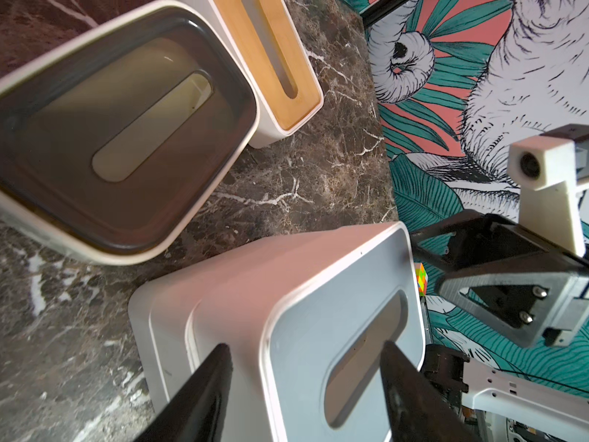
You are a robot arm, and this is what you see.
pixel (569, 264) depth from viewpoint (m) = 0.158
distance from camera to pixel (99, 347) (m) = 0.206
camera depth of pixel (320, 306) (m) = 0.125
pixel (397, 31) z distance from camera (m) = 0.648
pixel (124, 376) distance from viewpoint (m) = 0.216
